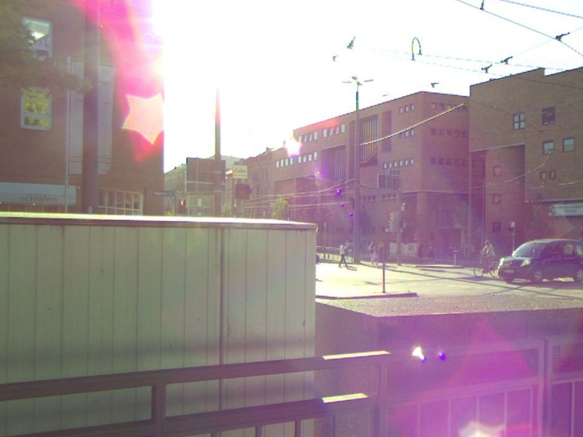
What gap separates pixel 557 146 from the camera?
212 feet

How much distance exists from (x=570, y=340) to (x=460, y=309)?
13.3 ft

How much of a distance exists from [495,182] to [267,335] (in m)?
67.1

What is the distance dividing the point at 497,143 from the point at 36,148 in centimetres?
5752

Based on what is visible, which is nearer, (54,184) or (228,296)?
(228,296)

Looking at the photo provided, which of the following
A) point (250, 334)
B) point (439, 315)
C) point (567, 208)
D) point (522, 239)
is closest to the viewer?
point (250, 334)

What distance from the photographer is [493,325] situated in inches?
420

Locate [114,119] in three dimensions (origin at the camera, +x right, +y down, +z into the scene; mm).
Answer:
(-7655, -4155, 27922)

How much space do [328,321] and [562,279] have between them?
600 inches

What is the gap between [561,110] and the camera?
6433 cm

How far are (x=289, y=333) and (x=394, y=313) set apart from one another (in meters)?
3.43

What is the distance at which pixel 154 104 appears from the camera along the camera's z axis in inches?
1126

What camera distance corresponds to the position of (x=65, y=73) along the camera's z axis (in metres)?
14.1

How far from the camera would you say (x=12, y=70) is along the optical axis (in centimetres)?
1354

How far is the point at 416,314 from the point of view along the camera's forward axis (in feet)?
41.0

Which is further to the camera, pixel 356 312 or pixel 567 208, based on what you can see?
pixel 567 208

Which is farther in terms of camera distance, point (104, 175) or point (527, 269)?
point (104, 175)

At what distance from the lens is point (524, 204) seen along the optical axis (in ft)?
199

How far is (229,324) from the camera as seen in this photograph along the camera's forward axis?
448 inches

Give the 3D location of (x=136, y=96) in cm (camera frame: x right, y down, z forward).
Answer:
(-679, -520, 2831)

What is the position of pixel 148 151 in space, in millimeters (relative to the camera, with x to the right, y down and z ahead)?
(-6334, -2882, 28440)

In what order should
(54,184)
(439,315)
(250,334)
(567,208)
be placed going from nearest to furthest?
1. (250,334)
2. (439,315)
3. (54,184)
4. (567,208)

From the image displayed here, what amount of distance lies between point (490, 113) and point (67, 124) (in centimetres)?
6023
